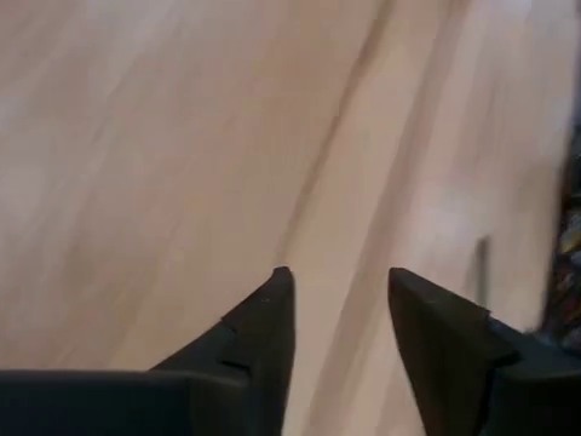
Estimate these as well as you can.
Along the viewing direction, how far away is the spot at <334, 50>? roughly 20.2 centimeters
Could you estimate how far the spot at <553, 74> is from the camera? roughly 29.9 centimeters
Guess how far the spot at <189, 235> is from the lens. roughly 16.2 centimeters
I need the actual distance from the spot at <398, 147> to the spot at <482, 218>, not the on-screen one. roughly 8.0 centimeters
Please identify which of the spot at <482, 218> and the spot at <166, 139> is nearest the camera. the spot at <166, 139>
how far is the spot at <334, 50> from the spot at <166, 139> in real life roughly 10.0 centimeters
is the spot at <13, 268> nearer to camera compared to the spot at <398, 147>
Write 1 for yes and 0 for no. 1
